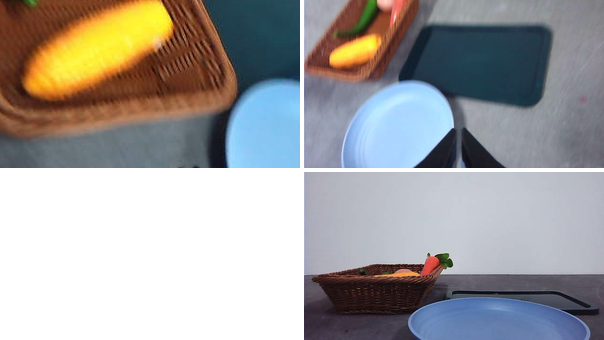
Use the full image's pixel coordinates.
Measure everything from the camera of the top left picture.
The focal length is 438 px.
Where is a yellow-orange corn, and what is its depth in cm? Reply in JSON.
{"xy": [96, 46], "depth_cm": 31.7}
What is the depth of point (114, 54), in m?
0.325
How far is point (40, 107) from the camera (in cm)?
32.0
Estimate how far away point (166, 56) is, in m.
0.389
